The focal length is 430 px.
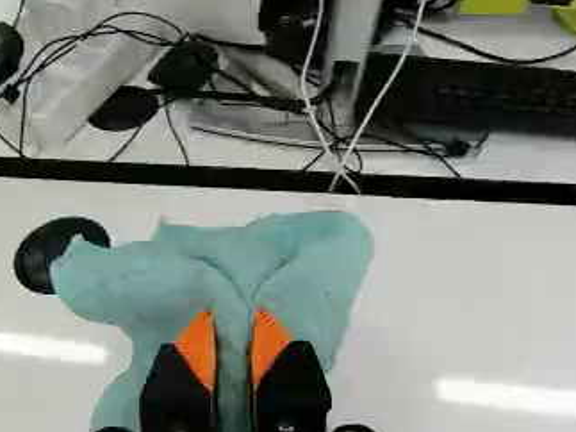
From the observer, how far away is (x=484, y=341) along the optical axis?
1.172 ft

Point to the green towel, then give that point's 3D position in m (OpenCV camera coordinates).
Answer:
(304,265), at (0.006, 0.020, 0.172)

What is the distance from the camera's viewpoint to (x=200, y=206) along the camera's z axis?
41.8 centimetres

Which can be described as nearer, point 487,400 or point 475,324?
point 487,400

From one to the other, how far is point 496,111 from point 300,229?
0.404 metres

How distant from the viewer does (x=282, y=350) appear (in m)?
0.135

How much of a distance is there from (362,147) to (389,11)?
0.984ft

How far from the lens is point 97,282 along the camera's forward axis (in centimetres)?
16.7

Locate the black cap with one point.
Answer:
(45,257)

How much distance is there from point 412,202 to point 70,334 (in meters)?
0.346

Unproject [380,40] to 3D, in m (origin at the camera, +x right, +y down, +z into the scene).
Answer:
(0.126, -0.244, 0.645)

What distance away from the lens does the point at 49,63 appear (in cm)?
46.6

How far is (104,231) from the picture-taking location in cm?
38.4

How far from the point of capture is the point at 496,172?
490 mm

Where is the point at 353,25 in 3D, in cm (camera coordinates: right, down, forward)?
(5.7, -17.0, 41.3)

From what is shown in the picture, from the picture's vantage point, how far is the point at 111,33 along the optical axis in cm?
51.3

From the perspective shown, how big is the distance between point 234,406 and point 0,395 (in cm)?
25.3

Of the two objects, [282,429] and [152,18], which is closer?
[282,429]

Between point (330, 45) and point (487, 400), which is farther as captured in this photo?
point (330, 45)
